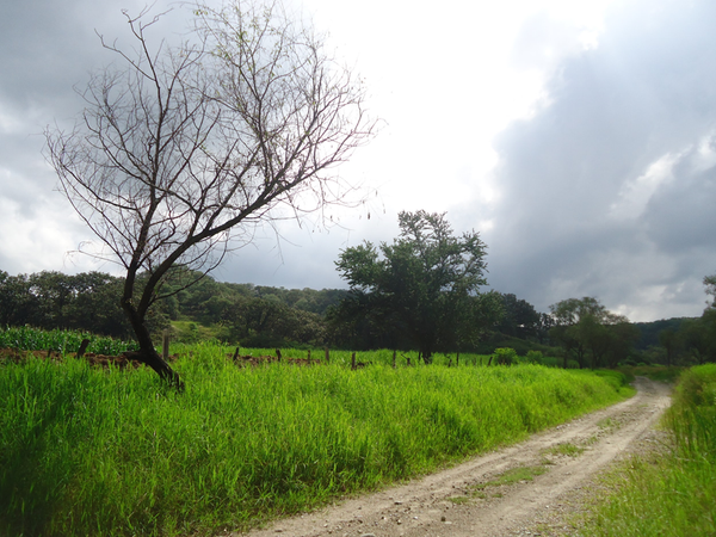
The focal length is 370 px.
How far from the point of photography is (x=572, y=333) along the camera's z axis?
56.7 metres

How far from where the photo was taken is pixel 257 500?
389 cm

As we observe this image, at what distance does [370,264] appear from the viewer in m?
31.0

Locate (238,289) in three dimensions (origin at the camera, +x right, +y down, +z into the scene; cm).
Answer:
(-1987, 346, 6159)

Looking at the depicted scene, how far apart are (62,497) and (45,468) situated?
1.16 feet

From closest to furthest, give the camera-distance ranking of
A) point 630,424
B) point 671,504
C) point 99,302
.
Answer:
point 671,504 → point 630,424 → point 99,302

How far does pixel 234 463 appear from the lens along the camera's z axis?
416 centimetres

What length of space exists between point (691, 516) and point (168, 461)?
183 inches

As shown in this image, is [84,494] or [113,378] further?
[113,378]

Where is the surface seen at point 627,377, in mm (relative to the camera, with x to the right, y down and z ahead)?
(26175, 10621, 36156)

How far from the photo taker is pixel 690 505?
9.52 feet

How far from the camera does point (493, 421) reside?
7.61 meters

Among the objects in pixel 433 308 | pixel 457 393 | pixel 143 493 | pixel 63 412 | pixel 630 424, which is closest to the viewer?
pixel 143 493

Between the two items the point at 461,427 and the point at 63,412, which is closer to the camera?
the point at 63,412

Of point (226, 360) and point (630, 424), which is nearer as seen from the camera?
point (226, 360)

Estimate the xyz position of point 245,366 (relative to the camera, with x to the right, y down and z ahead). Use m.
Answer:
(-2.73, 2.38, 9.00)

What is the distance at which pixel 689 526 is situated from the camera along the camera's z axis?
263cm

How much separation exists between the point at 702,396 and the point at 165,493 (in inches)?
584

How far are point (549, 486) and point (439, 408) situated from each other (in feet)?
7.78

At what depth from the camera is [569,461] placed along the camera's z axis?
20.1 feet

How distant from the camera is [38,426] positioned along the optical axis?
3936mm

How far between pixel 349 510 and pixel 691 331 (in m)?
66.3

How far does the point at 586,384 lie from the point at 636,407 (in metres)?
1.89
